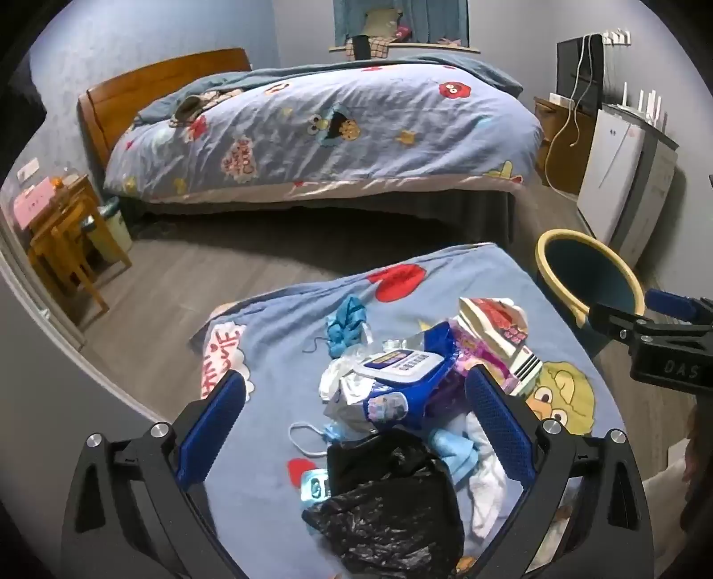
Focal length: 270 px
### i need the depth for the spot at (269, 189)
Roughly 75.0 centimetres.

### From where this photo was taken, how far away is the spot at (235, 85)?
89.0 centimetres or so.

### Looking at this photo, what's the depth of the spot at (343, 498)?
Roughly 17.6 centimetres.

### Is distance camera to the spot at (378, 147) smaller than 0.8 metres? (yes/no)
yes

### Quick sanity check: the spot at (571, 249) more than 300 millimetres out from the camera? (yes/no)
yes

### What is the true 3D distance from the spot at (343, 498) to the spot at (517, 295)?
The distance is about 36.7 centimetres.

